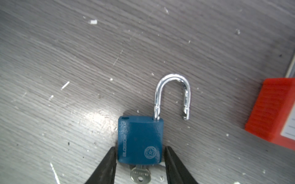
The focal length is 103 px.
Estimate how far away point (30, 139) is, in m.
0.10
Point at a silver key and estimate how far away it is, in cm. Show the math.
Position in the image: (140, 174)
Endpoints: (130, 174), (150, 174)
Apparent span = 150 − 130 = 20 px
Actual span ≈ 1.9 cm
Distance from the camera = focal length × actual span / apparent span = 103 × 1.9 / 20 = 9.8 cm
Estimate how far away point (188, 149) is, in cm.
9.7
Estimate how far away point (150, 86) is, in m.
0.09
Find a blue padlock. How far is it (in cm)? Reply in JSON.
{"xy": [140, 140], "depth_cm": 8.2}
